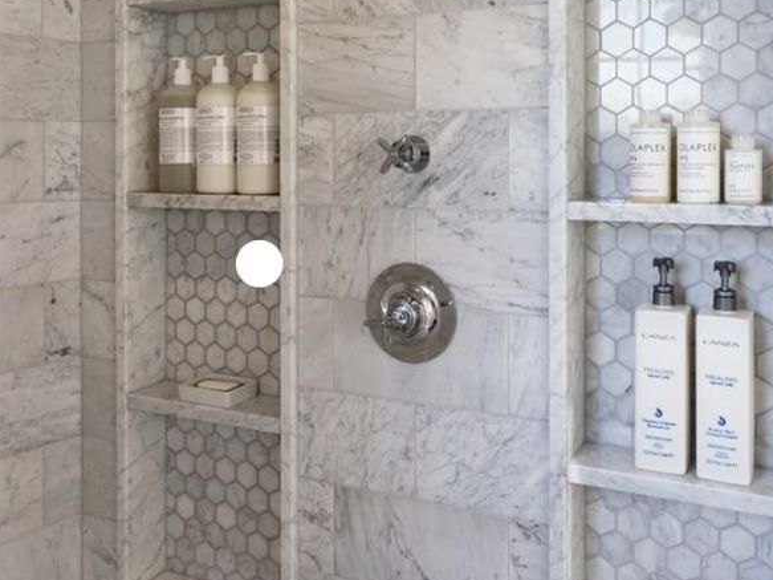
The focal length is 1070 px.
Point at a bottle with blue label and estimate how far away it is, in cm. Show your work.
Location: (662, 377)
Opposite edges: (662, 469), (664, 254)
Size in the image = √((664 - 662)² + (469 - 254)²) = 215 px
True size ≈ 29.1 cm
Distance from the camera = focal length · true size / size in the image = 1070 · 29.1 / 215 = 144.8 cm
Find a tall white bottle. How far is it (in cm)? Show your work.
Location: (724, 386)
Opposite edges: (724, 260), (724, 482)
Size in the image = 482 - 260 = 222 px
True size ≈ 29.2 cm
Distance from the camera = focal length · true size / size in the image = 1070 · 29.2 / 222 = 140.7 cm
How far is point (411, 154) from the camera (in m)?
1.589
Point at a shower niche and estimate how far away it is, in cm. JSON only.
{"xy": [768, 61], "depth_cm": 143.9}
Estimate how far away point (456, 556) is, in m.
1.591
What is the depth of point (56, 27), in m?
1.928
